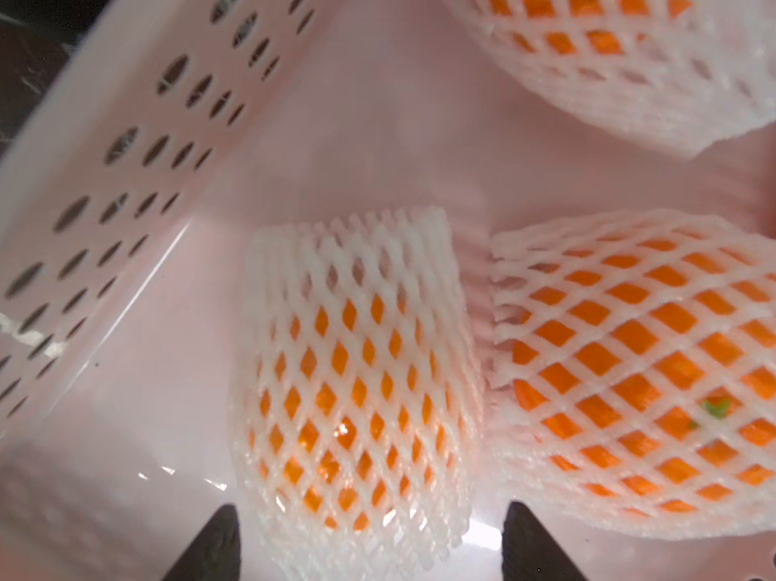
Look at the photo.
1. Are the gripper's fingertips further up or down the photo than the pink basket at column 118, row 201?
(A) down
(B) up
A
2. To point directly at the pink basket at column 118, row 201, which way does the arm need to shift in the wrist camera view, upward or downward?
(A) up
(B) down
A
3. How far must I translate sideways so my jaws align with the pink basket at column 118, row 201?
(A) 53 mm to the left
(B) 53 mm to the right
A
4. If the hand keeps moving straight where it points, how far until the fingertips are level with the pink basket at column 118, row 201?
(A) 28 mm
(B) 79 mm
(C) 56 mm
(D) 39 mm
A
